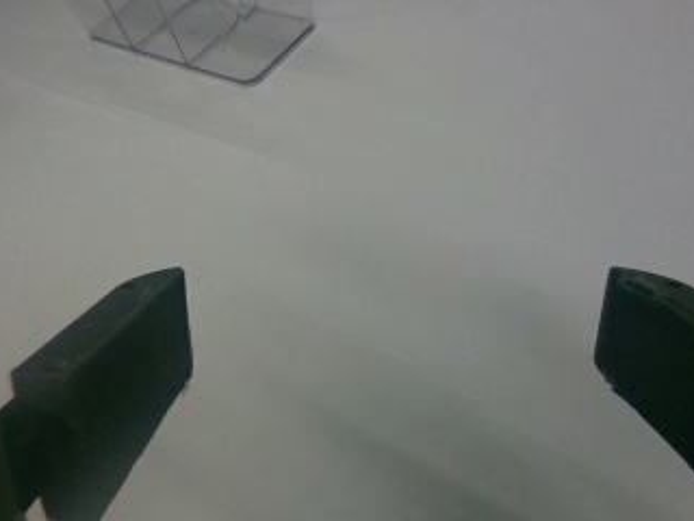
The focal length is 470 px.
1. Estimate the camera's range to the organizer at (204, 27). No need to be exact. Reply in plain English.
The z-distance from the camera to the organizer at (204, 27) is 0.27 m.
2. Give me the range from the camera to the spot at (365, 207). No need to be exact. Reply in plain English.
Along the camera's viewing axis, the spot at (365, 207) is 0.18 m out.
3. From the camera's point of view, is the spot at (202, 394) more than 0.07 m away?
Yes.
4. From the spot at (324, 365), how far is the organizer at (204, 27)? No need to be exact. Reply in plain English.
As the crow flies, the spot at (324, 365) to the organizer at (204, 27) is 0.22 m.
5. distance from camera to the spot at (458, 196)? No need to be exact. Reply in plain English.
The spot at (458, 196) has a depth from the camera of 0.17 m.
